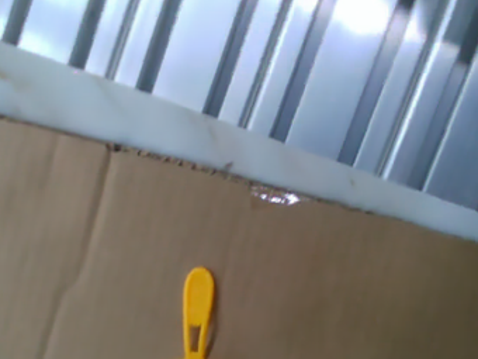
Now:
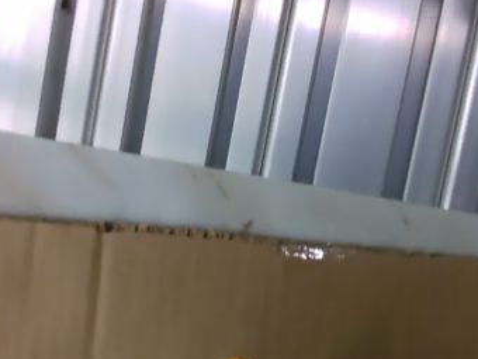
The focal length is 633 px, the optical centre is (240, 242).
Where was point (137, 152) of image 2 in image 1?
[149, 92]
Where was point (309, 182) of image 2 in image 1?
[282, 140]
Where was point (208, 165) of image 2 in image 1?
[205, 112]
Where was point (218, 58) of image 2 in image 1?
[227, 27]
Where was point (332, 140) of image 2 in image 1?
[306, 109]
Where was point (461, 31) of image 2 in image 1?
[420, 42]
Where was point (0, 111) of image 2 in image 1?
[41, 45]
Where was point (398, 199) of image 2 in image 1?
[349, 165]
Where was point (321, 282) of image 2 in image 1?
[279, 221]
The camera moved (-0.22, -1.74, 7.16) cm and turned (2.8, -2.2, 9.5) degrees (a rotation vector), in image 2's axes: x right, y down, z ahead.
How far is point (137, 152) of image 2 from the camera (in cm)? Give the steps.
In image 1: (149, 92)
Lens distortion: small
With the camera's turn undone = (149, 92) rotated by (-2.8, 2.2, -9.5) degrees = (154, 140)
Disparity in x = 154 - 137 = 17 px
Pixels from centre = 154 - 240 = -86 px
Depth = (focal length * move right - pixels from centre * move ahead) / disparity = (633 * (-0.22) - (-86) * 7.16) / 17 = (-139.26 - (-615.76)) / 17 = 476.5 / 17 = 28.0 cm
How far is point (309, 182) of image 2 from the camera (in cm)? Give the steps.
In image 1: (282, 140)
Lens distortion: small
With the camera's turn undone = (282, 140) rotated by (-2.8, 2.2, -9.5) degrees = (291, 164)
Disparity in x = 291 - 309 = -18 px
Pixels from centre = 291 - 240 = 51 px
Depth = (focal length * move right - pixels from centre * move ahead) / disparity = (633 * (-0.22) - 51 * 7.16) / (-18) = (-139.26 - 365.16) / (-18) = -504.42 / (-18) = 28.0 cm
